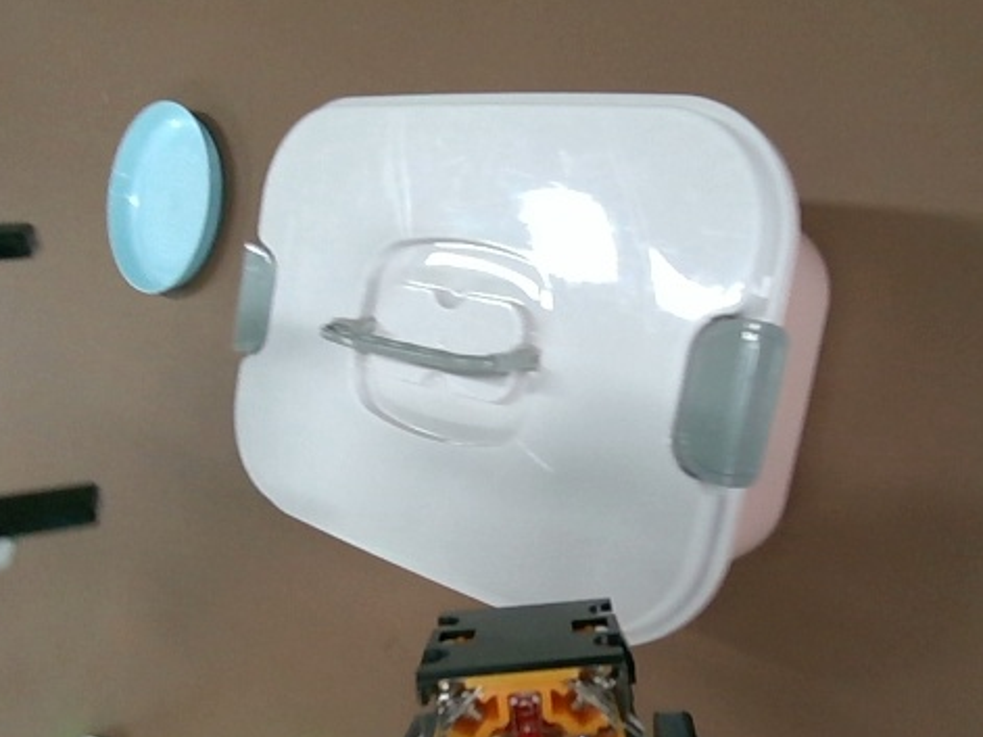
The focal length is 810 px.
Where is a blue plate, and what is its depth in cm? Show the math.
Location: (163, 214)
Edge pixels: (153, 293), (177, 105)
Apparent size = √((177 − 153)² + (293 − 105)²) = 190 px
Real size ≈ 18.1 cm
Depth = focal length × real size ÷ apparent size = 810 × 18.1 ÷ 190 = 77.2 cm
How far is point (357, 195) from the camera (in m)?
0.430
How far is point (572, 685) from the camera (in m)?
0.128
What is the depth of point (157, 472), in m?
0.823
